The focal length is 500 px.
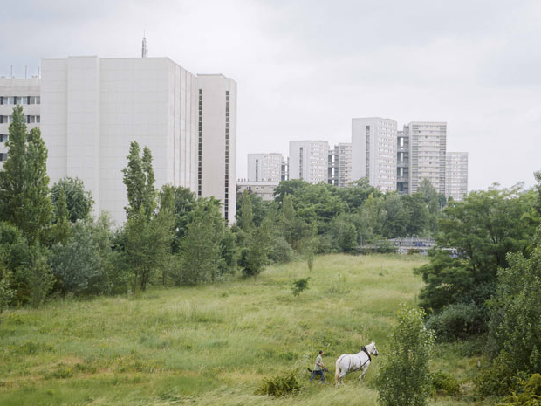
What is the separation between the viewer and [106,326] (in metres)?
28.2

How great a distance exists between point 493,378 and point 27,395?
1600 cm

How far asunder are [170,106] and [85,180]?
621 inches

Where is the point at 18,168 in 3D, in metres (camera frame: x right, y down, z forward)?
(-18.71, -2.61, 38.66)

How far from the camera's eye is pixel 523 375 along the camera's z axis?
50.3 feet

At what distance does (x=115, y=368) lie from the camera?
20.7 meters

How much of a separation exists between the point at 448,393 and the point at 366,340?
803 cm

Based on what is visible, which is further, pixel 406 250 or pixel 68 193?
pixel 406 250

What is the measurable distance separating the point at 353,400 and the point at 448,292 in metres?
14.0

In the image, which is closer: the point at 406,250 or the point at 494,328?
the point at 494,328

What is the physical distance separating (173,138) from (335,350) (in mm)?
56912

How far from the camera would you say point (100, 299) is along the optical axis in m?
36.9

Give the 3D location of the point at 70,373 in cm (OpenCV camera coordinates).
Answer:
(-776, 663, 2011)

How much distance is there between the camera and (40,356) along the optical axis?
880 inches

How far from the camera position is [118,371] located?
67.1 ft

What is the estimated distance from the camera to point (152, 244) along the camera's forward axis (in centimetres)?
4171

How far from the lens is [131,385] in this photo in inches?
737

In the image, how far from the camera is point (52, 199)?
5855cm

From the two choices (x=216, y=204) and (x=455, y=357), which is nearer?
(x=455, y=357)

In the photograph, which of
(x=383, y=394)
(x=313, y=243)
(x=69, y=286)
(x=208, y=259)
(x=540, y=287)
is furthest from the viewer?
(x=313, y=243)

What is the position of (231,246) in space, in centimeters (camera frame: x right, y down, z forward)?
(-402, 458, 5278)

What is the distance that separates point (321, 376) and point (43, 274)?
852 inches

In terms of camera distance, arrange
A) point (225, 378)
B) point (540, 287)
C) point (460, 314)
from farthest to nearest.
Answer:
1. point (460, 314)
2. point (225, 378)
3. point (540, 287)
